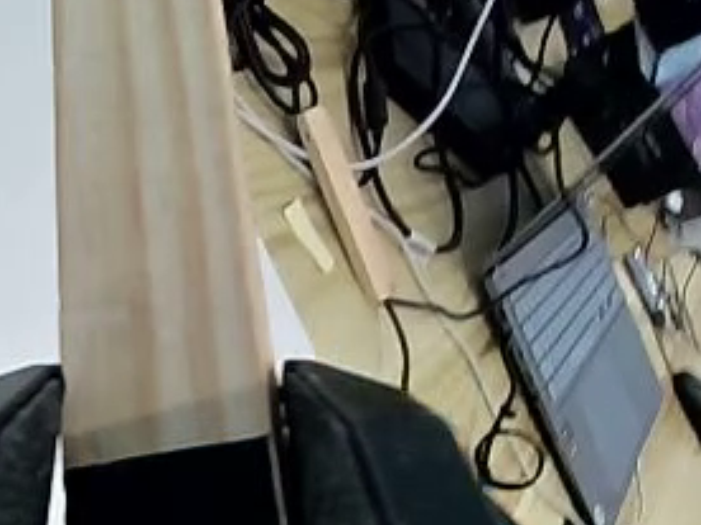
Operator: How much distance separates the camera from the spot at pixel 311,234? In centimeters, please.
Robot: 50.9
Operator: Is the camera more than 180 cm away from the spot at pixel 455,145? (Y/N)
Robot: N.
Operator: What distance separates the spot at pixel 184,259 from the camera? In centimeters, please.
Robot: 11.0
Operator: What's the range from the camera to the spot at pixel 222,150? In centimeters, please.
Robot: 12.0
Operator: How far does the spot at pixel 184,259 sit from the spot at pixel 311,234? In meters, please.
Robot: 0.399
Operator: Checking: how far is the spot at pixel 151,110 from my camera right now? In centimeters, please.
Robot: 12.4
